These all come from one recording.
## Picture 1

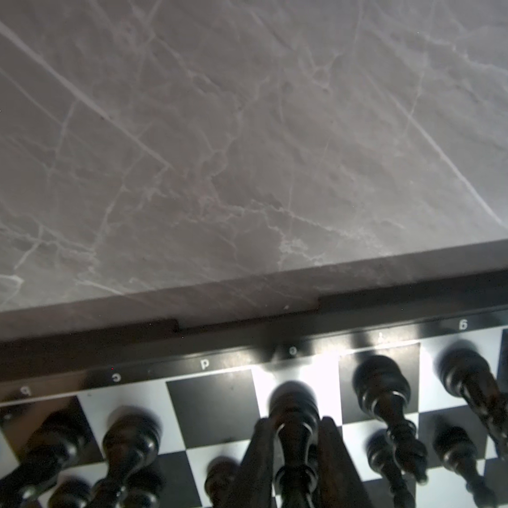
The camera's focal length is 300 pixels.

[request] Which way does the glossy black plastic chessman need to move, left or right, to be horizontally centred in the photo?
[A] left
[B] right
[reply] [A] left
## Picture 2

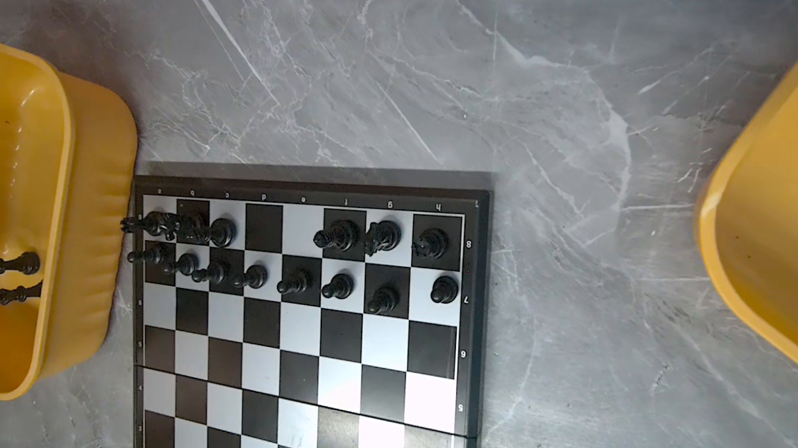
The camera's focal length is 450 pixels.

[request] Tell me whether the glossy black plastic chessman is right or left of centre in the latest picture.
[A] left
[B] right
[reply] [A] left
